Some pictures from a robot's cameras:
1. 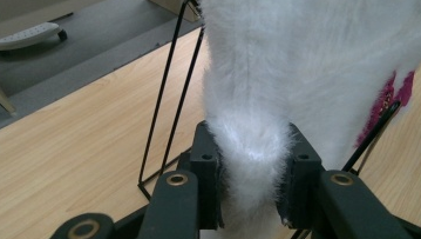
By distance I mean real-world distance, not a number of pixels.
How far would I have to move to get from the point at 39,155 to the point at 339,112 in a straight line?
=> 34.6 centimetres
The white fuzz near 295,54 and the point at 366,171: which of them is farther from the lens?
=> the point at 366,171
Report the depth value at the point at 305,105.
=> 10.3 centimetres
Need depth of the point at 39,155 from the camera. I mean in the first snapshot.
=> 32.1 centimetres
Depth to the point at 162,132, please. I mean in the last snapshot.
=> 33.5 centimetres
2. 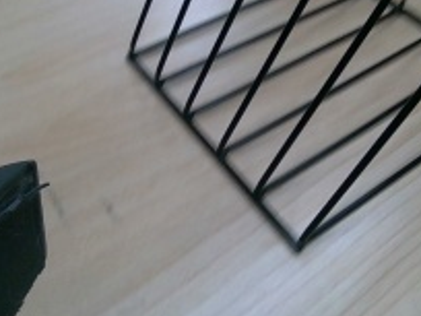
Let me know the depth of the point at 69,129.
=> 24.4 centimetres
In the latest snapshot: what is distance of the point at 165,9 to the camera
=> 31.2 centimetres
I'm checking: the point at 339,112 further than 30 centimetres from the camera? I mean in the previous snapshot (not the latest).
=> no
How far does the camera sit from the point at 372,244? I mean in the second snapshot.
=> 21.4 centimetres
